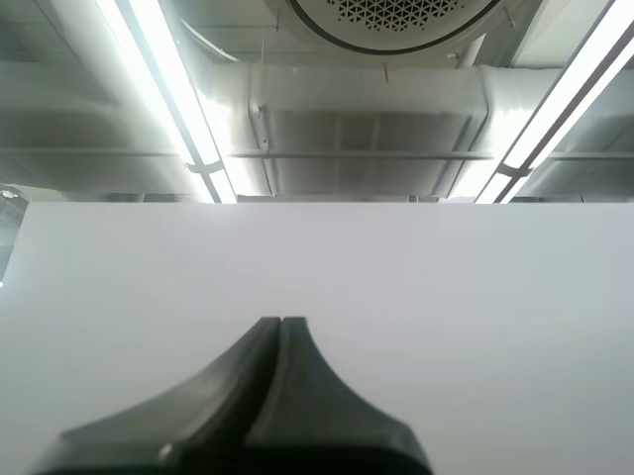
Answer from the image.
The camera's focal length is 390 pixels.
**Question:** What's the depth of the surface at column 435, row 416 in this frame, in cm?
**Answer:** Around 50.0cm.

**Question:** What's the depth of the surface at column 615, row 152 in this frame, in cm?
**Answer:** Around 212.7cm.

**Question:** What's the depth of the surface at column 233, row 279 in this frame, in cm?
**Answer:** Around 58.3cm.

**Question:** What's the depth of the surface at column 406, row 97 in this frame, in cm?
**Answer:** Around 194.2cm.

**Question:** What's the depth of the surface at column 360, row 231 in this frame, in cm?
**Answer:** Around 60.8cm.

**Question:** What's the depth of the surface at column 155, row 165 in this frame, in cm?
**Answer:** Around 234.8cm.

